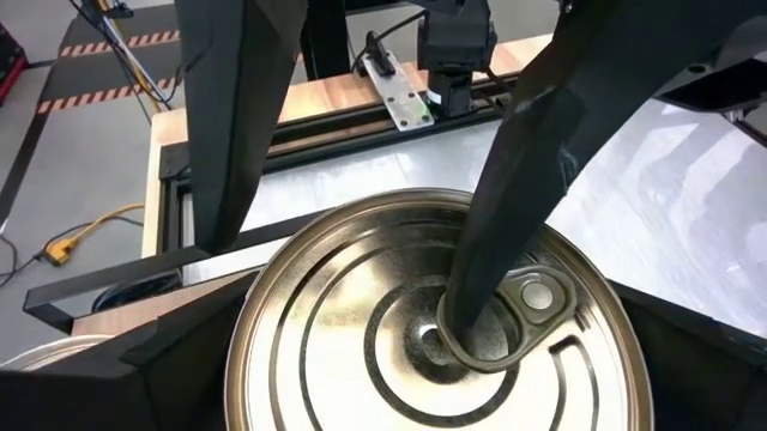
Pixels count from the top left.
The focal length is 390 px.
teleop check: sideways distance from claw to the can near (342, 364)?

left by 0.020 metres

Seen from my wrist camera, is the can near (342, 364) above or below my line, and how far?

down by 0.003 metres

